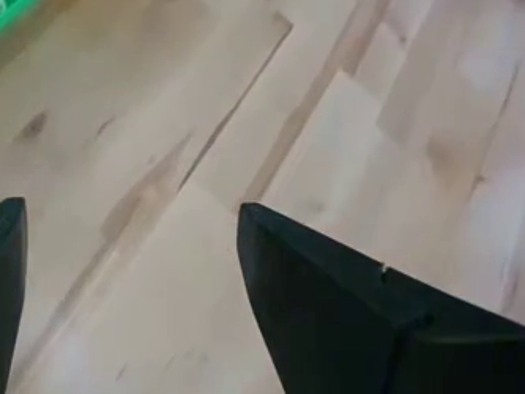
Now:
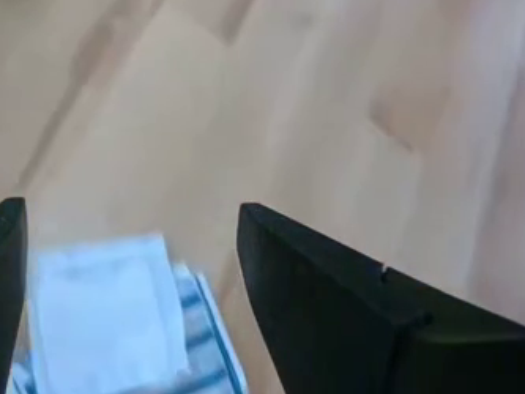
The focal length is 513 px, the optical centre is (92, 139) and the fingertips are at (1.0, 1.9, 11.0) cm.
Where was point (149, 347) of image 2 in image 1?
out of view
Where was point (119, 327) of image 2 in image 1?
out of view
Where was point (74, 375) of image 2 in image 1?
out of view
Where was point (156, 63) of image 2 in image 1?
[178, 234]
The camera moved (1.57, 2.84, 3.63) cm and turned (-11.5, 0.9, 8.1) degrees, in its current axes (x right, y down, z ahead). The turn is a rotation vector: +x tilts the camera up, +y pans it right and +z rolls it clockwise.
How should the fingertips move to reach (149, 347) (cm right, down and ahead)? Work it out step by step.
Match in image 1: out of view, so can't triangulate
Depth ≈ 23.4 cm
Right of the camera = (x - centre x) * depth / focal length = (149 - 92) * 23.4 / 513 = 2.6 cm
Down from the camera = (y - centre y) * depth / focal length = (347 - 139) * 23.4 / 513 = 9.5 cm
Offset = (right, down, depth) - fingertips = (2.6, 9.5, 23.4) - (1.0, 1.9, 11.0) = (1.6, 7.6, 12.4) cm
Would the fingertips close on that exact spot? no
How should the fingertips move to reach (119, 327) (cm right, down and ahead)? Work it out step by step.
Match in image 1: out of view, so can't triangulate
Depth ≈ 23.3 cm
Right of the camera = (x - centre x) * depth / focal length = (119 - 92) * 23.3 / 513 = 1.2 cm
Down from the camera = (y - centre y) * depth / focal length = (327 - 139) * 23.3 / 513 = 8.5 cm
Offset = (right, down, depth) - fingertips = (1.2, 8.5, 23.3) - (1.0, 1.9, 11.0) = (0.2, 6.6, 12.3) cm
Would the fingertips close on that exact spot? no
